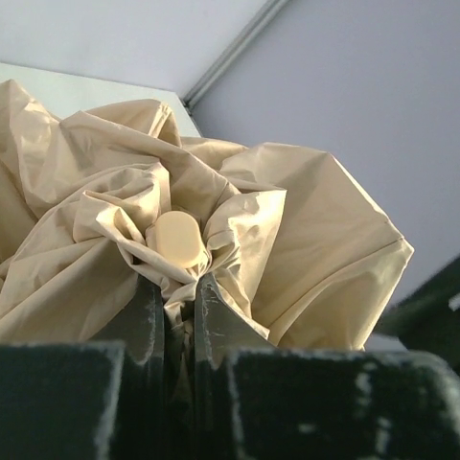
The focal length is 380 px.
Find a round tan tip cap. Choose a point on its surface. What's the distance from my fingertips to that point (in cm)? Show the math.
Where the fingertips would meet: pixel (182, 277), depth ≈ 14.9 cm
Round tan tip cap: pixel (177, 240), depth ≈ 12.0 cm
Forward = object depth − fingertip depth = 12.0 − 14.9 = -2.9 cm
Right of the fingertips ≈ -0.1 cm
Down from the fingertips ≈ -1.5 cm
Distance = √(forward² + right² + down²) = √((-2.9)² + (-0.1)² + (-1.5)²) = 3.3 cm
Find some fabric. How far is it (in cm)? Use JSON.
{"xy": [179, 297], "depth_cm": 10.8}
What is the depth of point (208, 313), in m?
0.095
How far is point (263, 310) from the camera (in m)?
0.191
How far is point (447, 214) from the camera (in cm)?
68.1
